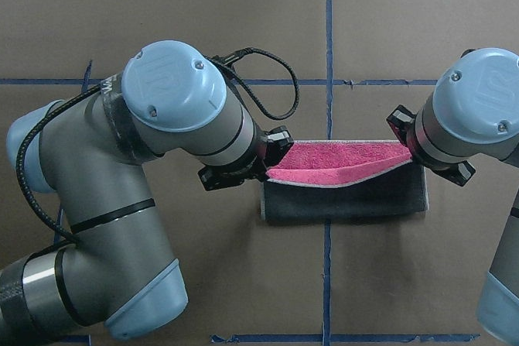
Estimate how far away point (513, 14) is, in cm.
94.3
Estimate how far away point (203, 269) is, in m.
0.79
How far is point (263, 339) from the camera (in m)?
0.76
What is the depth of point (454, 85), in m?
0.43
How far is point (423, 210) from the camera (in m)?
0.82
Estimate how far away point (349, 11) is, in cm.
94.4
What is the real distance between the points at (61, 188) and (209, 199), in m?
0.36
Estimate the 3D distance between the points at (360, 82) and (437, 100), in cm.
43.8
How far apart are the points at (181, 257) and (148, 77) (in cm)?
41.9
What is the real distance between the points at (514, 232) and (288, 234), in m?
0.41
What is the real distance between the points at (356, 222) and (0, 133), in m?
0.58
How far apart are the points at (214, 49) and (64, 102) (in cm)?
45.9
